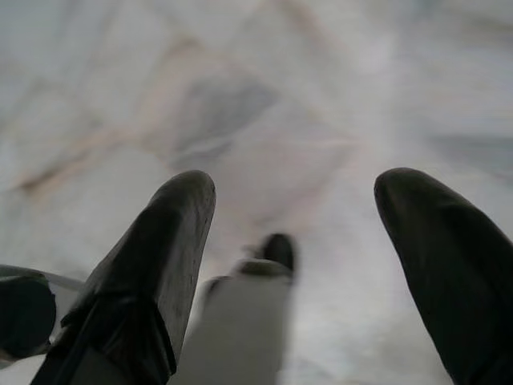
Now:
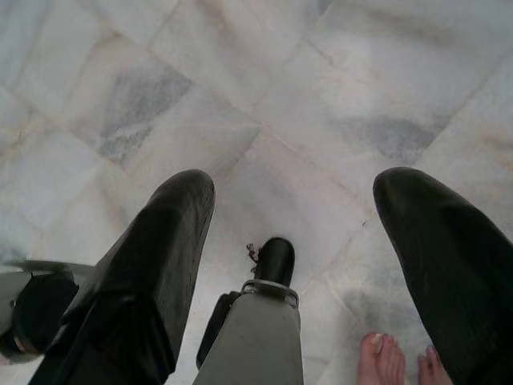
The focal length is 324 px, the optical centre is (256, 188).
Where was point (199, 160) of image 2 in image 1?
[284, 178]
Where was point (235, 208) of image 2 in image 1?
[324, 229]
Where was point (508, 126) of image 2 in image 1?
out of view
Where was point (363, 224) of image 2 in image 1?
hidden
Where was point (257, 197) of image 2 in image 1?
[349, 218]
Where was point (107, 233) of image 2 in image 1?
hidden
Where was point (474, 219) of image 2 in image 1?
on the gripper
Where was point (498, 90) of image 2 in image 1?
out of view
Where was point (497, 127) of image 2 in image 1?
out of view
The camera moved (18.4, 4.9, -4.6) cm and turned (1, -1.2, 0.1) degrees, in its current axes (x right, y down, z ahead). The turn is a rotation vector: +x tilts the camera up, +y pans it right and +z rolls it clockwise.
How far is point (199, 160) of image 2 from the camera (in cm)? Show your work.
Match in image 1: (284, 178)
Lens distortion: small
Without the rotation = (284, 178) rotated by (-1, 1.2, -0.1) degrees = (291, 184)
Disparity in x = 291 − 199 = 92 px
Pixels from centre = 291 − 256 = 35 px
Depth = (focal length × move right − pixels from centre × move ahead) / disparity = (324 × 18.4 − 35 × (-4.6)) / 92 = (5961.6 − (-161)) / 92 = 6122.6 / 92 = 66.5 cm
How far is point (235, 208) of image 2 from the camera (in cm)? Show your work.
Match in image 1: (324, 229)
Lens distortion: small
Without the rotation = (324, 229) rotated by (-1, 1.2, -0.1) degrees = (331, 235)
Disparity in x = 331 − 235 = 96 px
Pixels from centre = 331 − 256 = 75 px
Depth = (focal length × move right − pixels from centre × move ahead) / disparity = (324 × 18.4 − 75 × (-4.6)) / 96 = (5961.6 − (-345)) / 96 = 6306.6 / 96 = 65.7 cm
